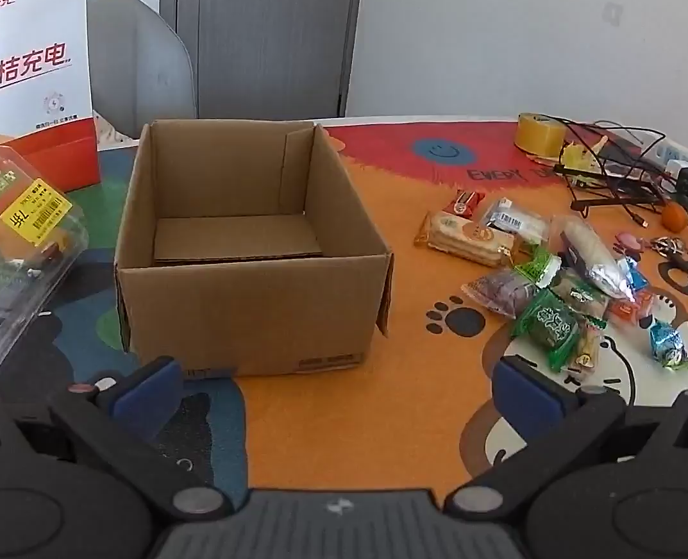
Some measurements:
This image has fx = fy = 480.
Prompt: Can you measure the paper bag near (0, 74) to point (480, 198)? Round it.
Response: Somewhere around 0.52 meters.

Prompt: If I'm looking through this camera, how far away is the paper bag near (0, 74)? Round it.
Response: Its depth is about 0.33 meters.

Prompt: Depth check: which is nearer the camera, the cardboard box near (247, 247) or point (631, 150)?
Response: Closer: the cardboard box near (247, 247)

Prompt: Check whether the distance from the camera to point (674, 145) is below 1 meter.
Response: yep

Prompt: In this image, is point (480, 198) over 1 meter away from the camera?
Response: nope

